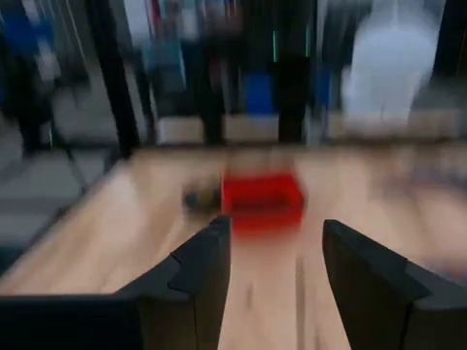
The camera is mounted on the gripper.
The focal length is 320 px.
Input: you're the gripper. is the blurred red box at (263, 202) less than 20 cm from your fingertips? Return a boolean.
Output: false
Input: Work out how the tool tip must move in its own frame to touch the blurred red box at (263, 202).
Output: right 0.9 cm, down 15.7 cm, forward 35.5 cm
